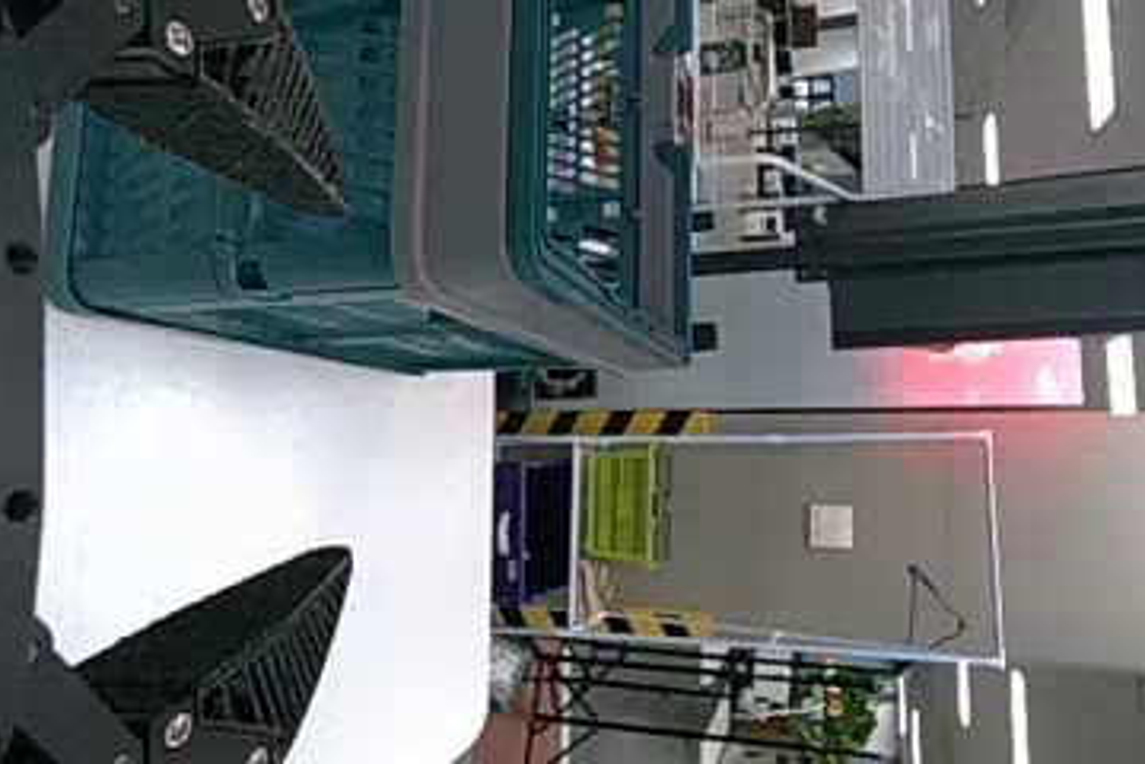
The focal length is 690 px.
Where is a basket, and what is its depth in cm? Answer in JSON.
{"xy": [360, 288], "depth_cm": 27.3}
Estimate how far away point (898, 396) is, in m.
2.133
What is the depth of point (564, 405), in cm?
241.5
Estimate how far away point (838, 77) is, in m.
7.824
